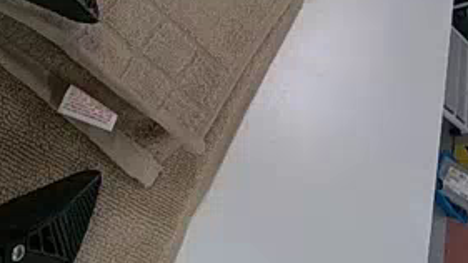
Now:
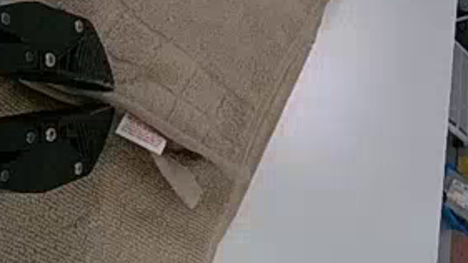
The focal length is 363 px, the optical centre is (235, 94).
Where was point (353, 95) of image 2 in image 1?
[341, 70]
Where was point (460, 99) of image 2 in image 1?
[457, 85]
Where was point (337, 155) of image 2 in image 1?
[322, 132]
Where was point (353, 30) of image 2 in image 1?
[342, 3]
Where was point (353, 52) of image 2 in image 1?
[342, 25]
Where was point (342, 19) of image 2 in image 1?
out of view
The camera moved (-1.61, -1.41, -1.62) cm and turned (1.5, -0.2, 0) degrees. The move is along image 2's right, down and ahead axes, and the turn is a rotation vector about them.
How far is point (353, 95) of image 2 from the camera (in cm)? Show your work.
Same point in image 1: (341, 70)
Lens distortion: small
Without the rotation = (341, 70) rotated by (-1.5, 0.2, 0) degrees = (342, 80)
Shift in y = 80 − 95 = -15 px
Pixels from centre = 80 − 94 = -14 px
Depth = (focal length × move down − pixels from centre × move ahead) / shift = (363 × (-1.41) − (-14) × (-1.62)) / (-15) = (-511.83 − 22.68) / (-15) = -534.51 / (-15) = 35.6 cm
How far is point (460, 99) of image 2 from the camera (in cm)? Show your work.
Same point in image 1: (457, 85)
Lens distortion: small
Without the rotation = (457, 85) rotated by (-1.5, 0.2, 0) degrees = (459, 94)
Shift in y = 94 − 99 = -5 px, too small to triangulate
Depth by eye ≈ 196.3 cm
